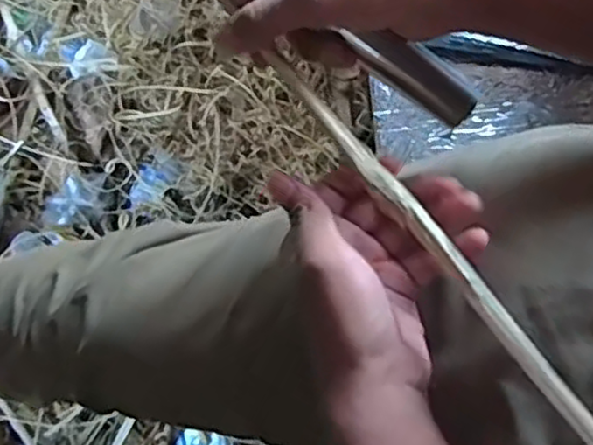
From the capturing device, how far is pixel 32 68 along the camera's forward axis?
1.13 meters

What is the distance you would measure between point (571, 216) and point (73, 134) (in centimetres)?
88.0

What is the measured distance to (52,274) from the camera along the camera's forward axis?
54.9cm

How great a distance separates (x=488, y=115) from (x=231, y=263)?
257 millimetres

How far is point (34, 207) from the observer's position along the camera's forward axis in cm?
112.7

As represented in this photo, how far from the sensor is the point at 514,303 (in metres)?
0.39

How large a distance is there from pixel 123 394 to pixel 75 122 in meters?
0.68

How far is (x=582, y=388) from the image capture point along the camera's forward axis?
38.0cm

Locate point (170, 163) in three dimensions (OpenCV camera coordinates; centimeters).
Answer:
(-19.6, -9.7, 111.5)

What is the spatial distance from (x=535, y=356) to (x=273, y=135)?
31.26 inches

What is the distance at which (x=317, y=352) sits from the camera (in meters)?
0.36

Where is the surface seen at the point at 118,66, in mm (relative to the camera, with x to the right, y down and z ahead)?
(-275, -248, 1090)

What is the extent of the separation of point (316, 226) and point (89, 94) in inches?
33.13

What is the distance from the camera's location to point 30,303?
55.1cm

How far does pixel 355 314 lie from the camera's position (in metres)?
0.34

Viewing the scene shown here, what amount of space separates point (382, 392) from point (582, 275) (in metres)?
0.13

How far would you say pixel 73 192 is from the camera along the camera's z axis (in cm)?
110.1

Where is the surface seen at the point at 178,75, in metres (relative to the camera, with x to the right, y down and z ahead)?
(-0.181, -0.233, 1.087)
